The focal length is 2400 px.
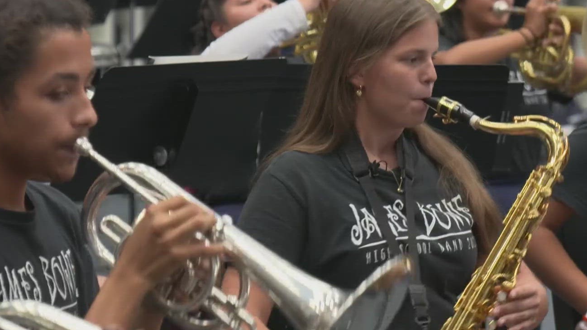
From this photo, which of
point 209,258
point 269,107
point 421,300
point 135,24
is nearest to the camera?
point 209,258

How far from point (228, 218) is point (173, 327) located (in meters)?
2.93

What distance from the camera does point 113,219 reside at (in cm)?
461

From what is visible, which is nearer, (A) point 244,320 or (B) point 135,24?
(A) point 244,320

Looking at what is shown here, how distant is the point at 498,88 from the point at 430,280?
73.7 inches

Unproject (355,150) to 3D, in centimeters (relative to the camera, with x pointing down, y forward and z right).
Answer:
(-3, 544, 14)

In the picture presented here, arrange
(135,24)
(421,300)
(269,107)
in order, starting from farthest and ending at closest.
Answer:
(135,24)
(269,107)
(421,300)

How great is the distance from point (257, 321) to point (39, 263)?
2.22 feet

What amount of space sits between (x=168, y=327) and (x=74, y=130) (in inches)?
103

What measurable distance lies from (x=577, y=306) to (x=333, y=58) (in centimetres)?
122

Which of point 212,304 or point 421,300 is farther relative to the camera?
point 421,300

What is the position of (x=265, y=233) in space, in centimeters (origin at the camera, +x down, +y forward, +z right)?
(14, 509, -6)

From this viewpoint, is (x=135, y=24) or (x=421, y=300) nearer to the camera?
(x=421, y=300)

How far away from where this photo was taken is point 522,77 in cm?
932

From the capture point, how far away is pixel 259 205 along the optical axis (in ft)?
17.0

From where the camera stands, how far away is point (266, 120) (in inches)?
295

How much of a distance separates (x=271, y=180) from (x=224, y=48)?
3.28 metres

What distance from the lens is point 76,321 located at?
3.44 m

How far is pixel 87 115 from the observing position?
14.8 ft

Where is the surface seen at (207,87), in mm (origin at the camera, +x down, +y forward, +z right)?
(-229, 7139, -254)

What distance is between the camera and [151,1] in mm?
13180

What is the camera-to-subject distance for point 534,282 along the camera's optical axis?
5.64m

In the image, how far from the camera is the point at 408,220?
5.30m
